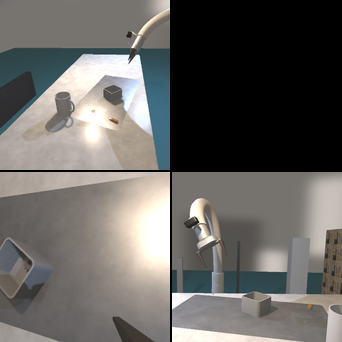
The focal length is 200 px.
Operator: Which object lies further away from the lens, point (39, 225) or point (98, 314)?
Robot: point (39, 225)
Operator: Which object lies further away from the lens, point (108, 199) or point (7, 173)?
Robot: point (7, 173)
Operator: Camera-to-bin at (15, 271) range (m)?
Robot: 0.421
